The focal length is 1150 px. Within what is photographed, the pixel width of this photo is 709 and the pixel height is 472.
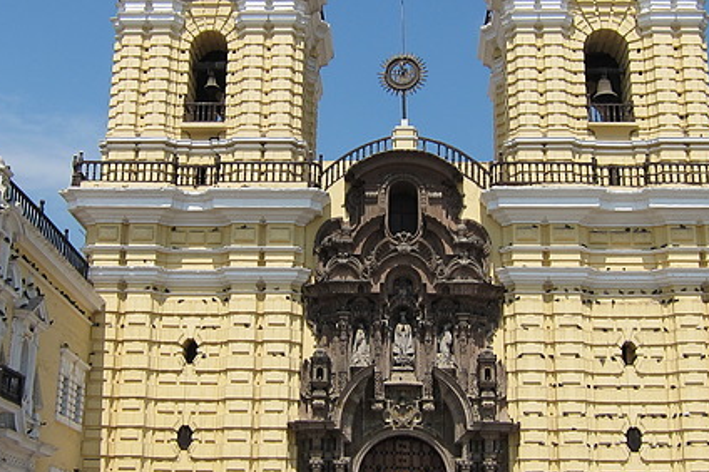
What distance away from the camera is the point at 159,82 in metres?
32.8

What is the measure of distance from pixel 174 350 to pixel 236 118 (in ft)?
22.6

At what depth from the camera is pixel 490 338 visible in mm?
30452

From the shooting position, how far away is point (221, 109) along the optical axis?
111ft

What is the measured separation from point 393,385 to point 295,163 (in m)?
6.55

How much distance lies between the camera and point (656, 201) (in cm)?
3068

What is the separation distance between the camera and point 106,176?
104ft

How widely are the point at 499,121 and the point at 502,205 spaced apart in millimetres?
6112

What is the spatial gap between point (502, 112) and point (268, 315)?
10.5 meters

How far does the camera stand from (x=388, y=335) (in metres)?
30.3

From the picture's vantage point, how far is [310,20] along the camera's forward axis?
34561 millimetres

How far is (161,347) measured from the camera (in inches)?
1197

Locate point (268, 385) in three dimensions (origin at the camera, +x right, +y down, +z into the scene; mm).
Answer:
(-2199, 3827, 29614)

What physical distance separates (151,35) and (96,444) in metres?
11.7

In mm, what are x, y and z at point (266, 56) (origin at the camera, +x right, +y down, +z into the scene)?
(-2495, -5120, 32902)

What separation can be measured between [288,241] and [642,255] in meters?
9.54

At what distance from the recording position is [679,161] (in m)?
31.4

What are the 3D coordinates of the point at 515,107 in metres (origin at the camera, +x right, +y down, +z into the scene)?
(4.57, -3.62, 32.56)
